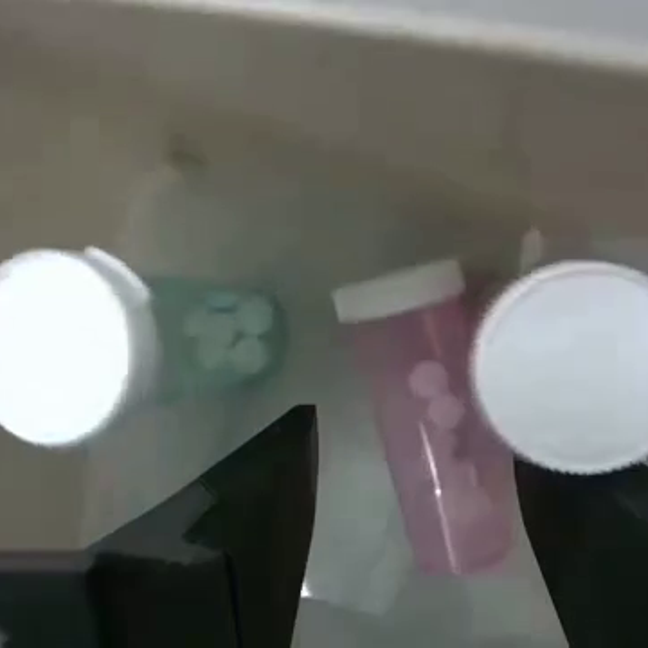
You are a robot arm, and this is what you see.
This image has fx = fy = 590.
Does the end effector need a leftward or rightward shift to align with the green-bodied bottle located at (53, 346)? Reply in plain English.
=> The lateral correction needed for the green-bodied bottle located at (53, 346) is to the left.
